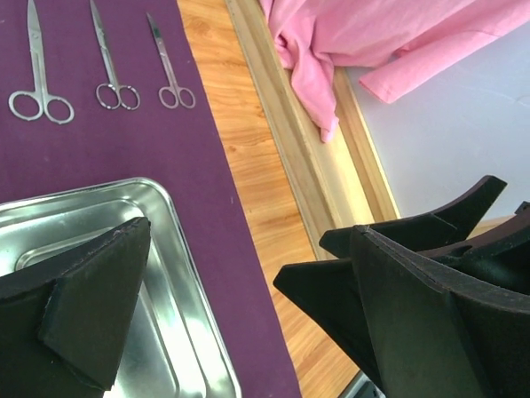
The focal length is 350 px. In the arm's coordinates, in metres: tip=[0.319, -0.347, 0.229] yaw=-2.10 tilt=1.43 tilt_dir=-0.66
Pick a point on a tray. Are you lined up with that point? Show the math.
Tray: pixel (176, 357)
Going straight down, the gripper lands at: (78, 296)
Error right in the picture ≈ 0.103 m
Error up in the picture ≈ -0.041 m
Picture right, in the arm's axes = (cos(yaw), sin(yaw)) = (cos(-2.10), sin(-2.10)) = (-0.505, -0.863)
Picture up, in the arm's axes = (-sin(yaw), cos(yaw)) = (0.863, -0.505)
Move = error right * picture right + error up * picture up = 0.103 * (-0.505, -0.863) + (-0.041) * (0.863, -0.505) = (-0.087, -0.068) m
Goal = tip + move = (0.319, -0.347) + (-0.087, -0.068) = (0.232, -0.415) m
Length of the move = sqrt((-0.087)^2 + (-0.068)^2) = 0.110 m
Lined up (within 0.02 m)? 0.110 >= 0.02, so no
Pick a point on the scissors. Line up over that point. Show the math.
Scissors: pixel (42, 96)
Going straight down, the gripper lands at: (78, 296)
Error right in the picture ≈ -0.079 m
Error up in the picture ≈ 0.166 m
Picture right, in the arm's axes = (cos(yaw), sin(yaw)) = (cos(-2.10), sin(-2.10)) = (-0.505, -0.863)
Picture up, in the arm's axes = (-sin(yaw), cos(yaw)) = (0.863, -0.505)
Move = error right * picture right + error up * picture up = -0.079 * (-0.505, -0.863) + 0.166 * (0.863, -0.505) = (0.183, -0.016) m
Goal = tip + move = (0.319, -0.347) + (0.183, -0.016) = (0.502, -0.363) m
Length of the move = sqrt(0.183^2 + (-0.016)^2) = 0.184 m
Lined up already (within 0.02 m)? 0.184 >= 0.02, so no
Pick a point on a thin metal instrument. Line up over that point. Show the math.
Thin metal instrument: pixel (114, 86)
Going straight down, the gripper lands at: (78, 296)
Error right in the picture ≈ -0.021 m (as if seen from straight overhead; perspective puts the point's pixel right of the landing spot)
Error up in the picture ≈ 0.216 m
Picture right, in the arm's axes = (cos(yaw), sin(yaw)) = (cos(-2.10), sin(-2.10)) = (-0.505, -0.863)
Picture up, in the arm's axes = (-sin(yaw), cos(yaw)) = (0.863, -0.505)
Move = error right * picture right + error up * picture up = -0.021 * (-0.505, -0.863) + 0.216 * (0.863, -0.505) = (0.197, -0.091) m
Goal = tip + move = (0.319, -0.347) + (0.197, -0.091) = (0.516, -0.438) m
Length of the move = sqrt(0.197^2 + (-0.091)^2) = 0.217 m
Lined up already (within 0.02 m)? 0.217 >= 0.02, so no
